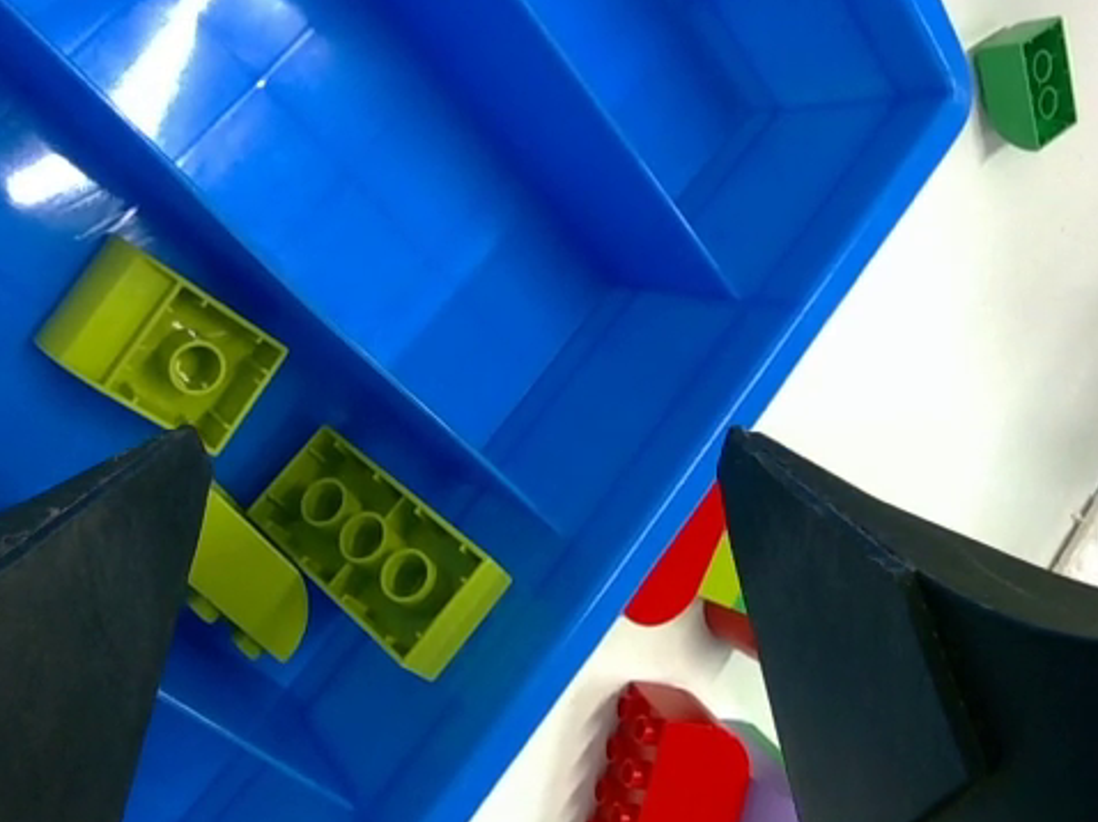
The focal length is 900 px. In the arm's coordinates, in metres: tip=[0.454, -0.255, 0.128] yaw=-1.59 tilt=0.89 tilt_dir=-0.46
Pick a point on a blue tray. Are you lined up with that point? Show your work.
Blue tray: pixel (534, 97)
Where the gripper would land if lowered straight down: (291, 377)
Offset right in the picture ≈ 0.057 m
Offset up in the picture ≈ 0.072 m
Picture right, in the arm's axes = (cos(yaw), sin(yaw)) = (cos(-1.59), sin(-1.59)) = (-0.019, -1.000)
Picture up, in the arm's axes = (-sin(yaw), cos(yaw)) = (1.000, -0.019)
Move = offset right * picture right + offset up * picture up = 0.057 * (-0.019, -1.000) + 0.072 * (1.000, -0.019) = (0.071, -0.058) m
New position = tip + move = (0.454, -0.255) + (0.071, -0.058) = (0.525, -0.313) m
Length of the move = sqrt(0.071^2 + (-0.058)^2) = 0.092 m
Lined up (within 0.02 m)? 0.092 >= 0.02, so no
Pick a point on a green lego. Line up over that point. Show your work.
Green lego: pixel (136, 331)
Where the gripper would land if lowered straight down: (291, 377)
Offset right in the picture ≈ -0.040 m
Offset up in the picture ≈ 0.014 m
Picture right, in the arm's axes = (cos(yaw), sin(yaw)) = (cos(-1.59), sin(-1.59)) = (-0.019, -1.000)
Picture up, in the arm's axes = (-sin(yaw), cos(yaw)) = (1.000, -0.019)
Move = offset right * picture right + offset up * picture up = -0.040 * (-0.019, -1.000) + 0.014 * (1.000, -0.019) = (0.015, 0.040) m
New position = tip + move = (0.454, -0.255) + (0.015, 0.040) = (0.469, -0.215) m
Length of the move = sqrt(0.015^2 + 0.040^2) = 0.043 m
Lined up before moving (within 0.02 m)? 0.043 >= 0.02, so no
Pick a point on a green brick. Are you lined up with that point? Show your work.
Green brick: pixel (1025, 83)
Where the gripper would land if lowered straight down: (291, 377)
Offset right in the picture ≈ 0.306 m
Offset up in the picture ≈ 0.101 m
Picture right, in the arm's axes = (cos(yaw), sin(yaw)) = (cos(-1.59), sin(-1.59)) = (-0.019, -1.000)
Picture up, in the arm's axes = (-sin(yaw), cos(yaw)) = (1.000, -0.019)
Move = offset right * picture right + offset up * picture up = 0.306 * (-0.019, -1.000) + 0.101 * (1.000, -0.019) = (0.095, -0.308) m
New position = tip + move = (0.454, -0.255) + (0.095, -0.308) = (0.549, -0.563) m
Length of the move = sqrt(0.095^2 + (-0.308)^2) = 0.322 m
Lined up (within 0.02 m)? 0.322 >= 0.02, so no
